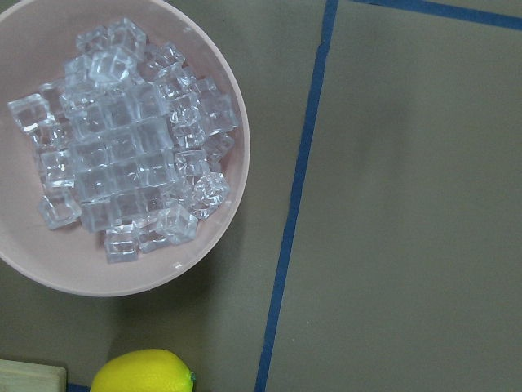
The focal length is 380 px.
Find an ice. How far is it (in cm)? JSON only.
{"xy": [59, 208], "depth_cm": 30.0}
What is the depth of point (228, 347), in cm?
35.8
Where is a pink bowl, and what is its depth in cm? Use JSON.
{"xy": [64, 259], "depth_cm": 28.7}
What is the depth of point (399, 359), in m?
0.354
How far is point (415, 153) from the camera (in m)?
0.332
